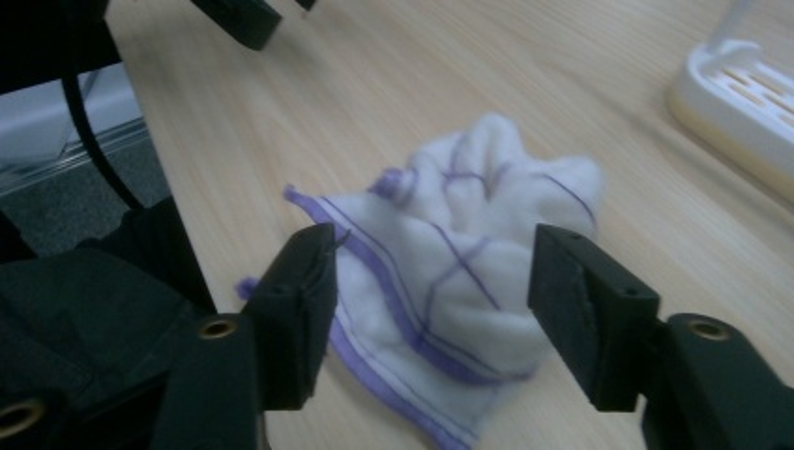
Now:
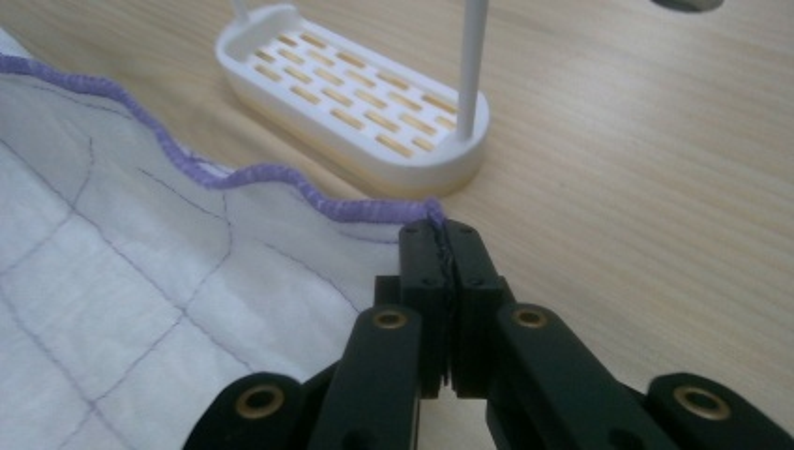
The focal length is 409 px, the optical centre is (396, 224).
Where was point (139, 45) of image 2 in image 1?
[553, 39]
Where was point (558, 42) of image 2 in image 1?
out of view
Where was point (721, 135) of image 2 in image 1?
out of view
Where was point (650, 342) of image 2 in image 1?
out of view
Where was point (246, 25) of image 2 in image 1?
[715, 53]
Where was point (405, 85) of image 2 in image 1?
out of view
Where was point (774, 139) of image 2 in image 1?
out of view
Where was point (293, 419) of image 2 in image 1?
on the gripper
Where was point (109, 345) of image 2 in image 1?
hidden
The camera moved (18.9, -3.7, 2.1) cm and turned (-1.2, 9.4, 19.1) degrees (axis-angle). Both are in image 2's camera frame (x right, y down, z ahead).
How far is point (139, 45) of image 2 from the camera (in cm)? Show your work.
Same point in image 1: (553, 39)
Lens distortion: small
Corrected for the turn = (553, 39) rotated by (1.2, -9.4, -19.1) degrees = (415, 6)
Parallax in x = 415 - 139 = 276 px
Pixels from centre = 415 - 396 = 19 px
Depth = (focal length × move right - pixels from centre × move ahead) / parallax = (409 × 18.9 - 19 × 2.1) / 276 = (7730.1 - 39.9) / 276 = 7690.2 / 276 = 27.9 cm
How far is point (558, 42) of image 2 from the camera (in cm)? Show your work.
Same point in image 1: out of view, so can't triangulate
Depth by eye ≈ 25.1 cm
